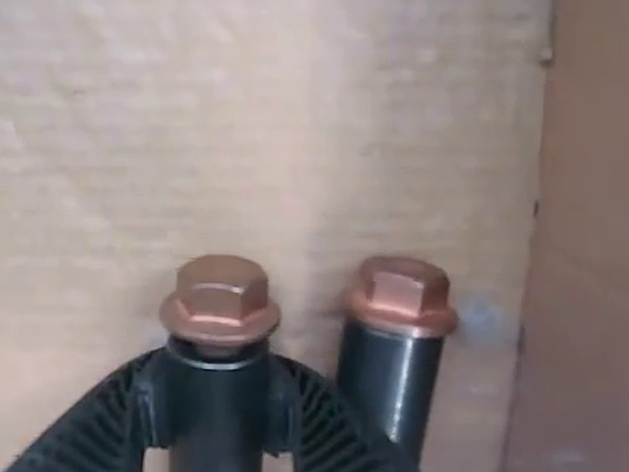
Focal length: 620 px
Input: How far back from the lens is the brown cardboard box at x=48, y=93?
Output: 12.5 cm
Input: How far from the camera would you say pixel x=107, y=264 is?
Output: 13.0 cm
Input: From the camera, how far is pixel x=181, y=104?
Output: 12.6 cm
Input: Judge whether pixel x=141, y=83 lies more than 30 cm away from the camera.
Output: no
Input: Depth estimate for pixel x=403, y=288, please.
Output: 11.3 cm
Input: Pixel x=128, y=120: less than 30 cm from camera?
Output: yes
Input: Where along the depth axis is pixel x=145, y=279, counting from the camera?
Output: 13.2 cm
